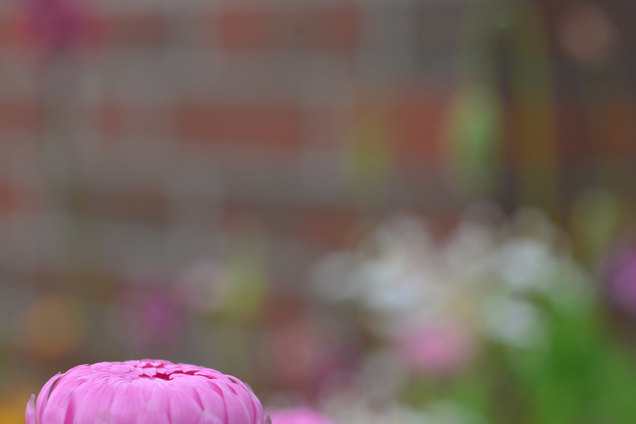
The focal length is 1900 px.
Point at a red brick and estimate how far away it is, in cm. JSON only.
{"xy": [241, 124], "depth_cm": 298.1}
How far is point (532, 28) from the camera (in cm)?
269.8
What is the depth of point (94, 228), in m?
3.280
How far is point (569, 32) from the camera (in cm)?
275.3
